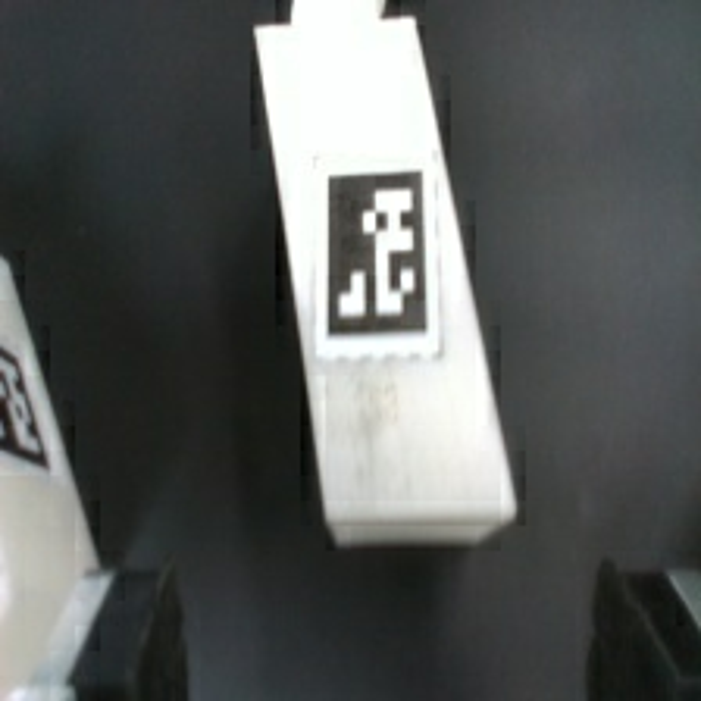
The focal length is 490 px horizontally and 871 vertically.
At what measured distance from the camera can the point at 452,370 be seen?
96 mm

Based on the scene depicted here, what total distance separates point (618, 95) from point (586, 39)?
1.3cm

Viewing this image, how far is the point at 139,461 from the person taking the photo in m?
0.130

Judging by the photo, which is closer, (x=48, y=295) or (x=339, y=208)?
(x=339, y=208)

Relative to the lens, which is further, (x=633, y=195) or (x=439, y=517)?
(x=633, y=195)

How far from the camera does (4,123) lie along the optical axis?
0.147m

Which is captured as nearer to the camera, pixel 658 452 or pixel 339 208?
pixel 339 208

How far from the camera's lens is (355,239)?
0.332ft

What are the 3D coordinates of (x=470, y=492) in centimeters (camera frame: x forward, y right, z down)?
(9.2, 2.1, 1.5)

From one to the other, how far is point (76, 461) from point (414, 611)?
0.090 m

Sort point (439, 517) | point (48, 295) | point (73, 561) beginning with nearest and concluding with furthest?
point (439, 517)
point (73, 561)
point (48, 295)

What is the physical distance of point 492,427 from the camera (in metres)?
0.094

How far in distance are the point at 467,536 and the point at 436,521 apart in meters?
0.027

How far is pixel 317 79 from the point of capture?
10.8cm

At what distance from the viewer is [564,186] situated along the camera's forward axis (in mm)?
140

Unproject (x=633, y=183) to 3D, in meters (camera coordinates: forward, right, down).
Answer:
(0.140, 0.079, -0.026)

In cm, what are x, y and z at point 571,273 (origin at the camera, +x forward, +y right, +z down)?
(13.6, 5.9, -1.1)

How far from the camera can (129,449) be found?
0.427ft

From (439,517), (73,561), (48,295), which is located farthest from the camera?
(48,295)

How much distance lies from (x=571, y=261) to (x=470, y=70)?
0.043 metres

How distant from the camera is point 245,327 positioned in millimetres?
135

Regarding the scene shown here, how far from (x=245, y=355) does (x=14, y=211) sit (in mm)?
73

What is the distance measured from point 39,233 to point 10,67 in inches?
1.37
